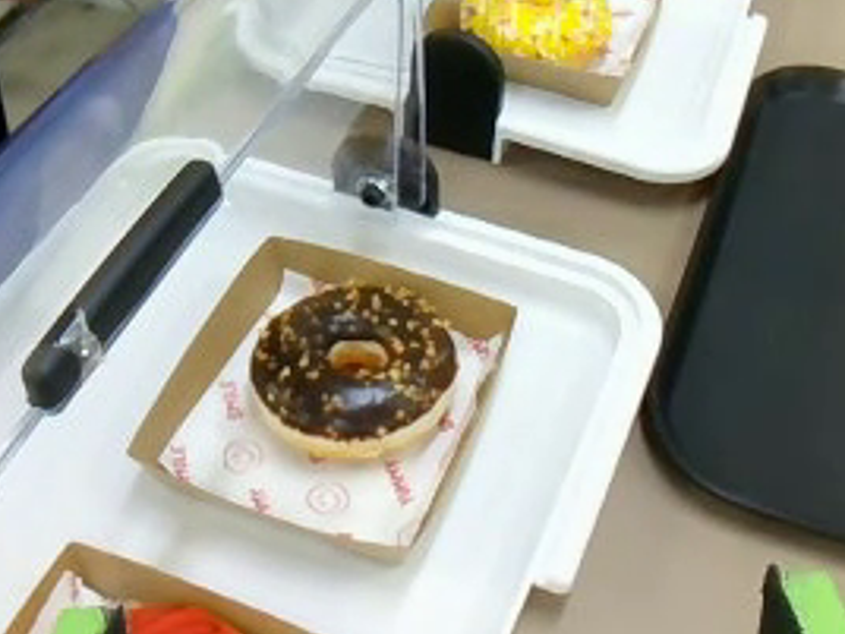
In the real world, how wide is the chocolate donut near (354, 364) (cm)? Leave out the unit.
9.2
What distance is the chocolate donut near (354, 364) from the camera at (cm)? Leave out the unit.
51.2
